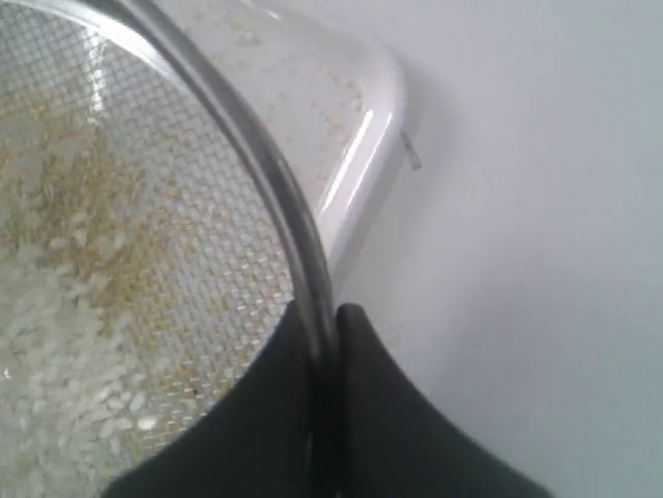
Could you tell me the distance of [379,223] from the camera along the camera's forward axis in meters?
0.22

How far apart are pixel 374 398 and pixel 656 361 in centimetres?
19.1

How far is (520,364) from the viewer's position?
22.2 cm

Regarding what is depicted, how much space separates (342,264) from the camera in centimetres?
22.6

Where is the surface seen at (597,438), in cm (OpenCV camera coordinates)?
(11.4, 9.1, 22.1)

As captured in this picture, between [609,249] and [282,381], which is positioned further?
[609,249]

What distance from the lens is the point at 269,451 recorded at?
69 mm

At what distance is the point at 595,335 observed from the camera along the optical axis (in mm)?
220

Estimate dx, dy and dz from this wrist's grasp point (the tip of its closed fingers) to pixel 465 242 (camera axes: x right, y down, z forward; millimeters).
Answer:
(57, -27, 102)

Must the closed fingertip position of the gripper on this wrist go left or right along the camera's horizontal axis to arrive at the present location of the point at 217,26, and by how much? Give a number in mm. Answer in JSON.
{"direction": "left", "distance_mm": 51}

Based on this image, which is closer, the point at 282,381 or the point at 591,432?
the point at 282,381

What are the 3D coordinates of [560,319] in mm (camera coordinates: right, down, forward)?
(99, 40, 220)

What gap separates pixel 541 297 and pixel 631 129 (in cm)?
8.0

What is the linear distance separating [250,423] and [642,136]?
21.0 centimetres

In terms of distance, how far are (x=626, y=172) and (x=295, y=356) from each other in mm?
187

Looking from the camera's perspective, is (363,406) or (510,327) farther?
(510,327)

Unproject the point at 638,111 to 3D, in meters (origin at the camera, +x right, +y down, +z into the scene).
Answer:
(0.129, -0.048, 0.216)

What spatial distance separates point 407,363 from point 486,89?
12.3cm

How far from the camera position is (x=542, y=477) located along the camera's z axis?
223 mm

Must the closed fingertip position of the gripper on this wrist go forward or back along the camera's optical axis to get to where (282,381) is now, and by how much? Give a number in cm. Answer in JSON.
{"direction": "back", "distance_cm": 3.4}

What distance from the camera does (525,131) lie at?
21.9 cm

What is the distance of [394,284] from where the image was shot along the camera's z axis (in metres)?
0.23

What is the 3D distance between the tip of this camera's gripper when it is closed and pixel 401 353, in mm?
112

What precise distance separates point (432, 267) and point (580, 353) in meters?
0.07

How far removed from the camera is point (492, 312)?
0.729 feet
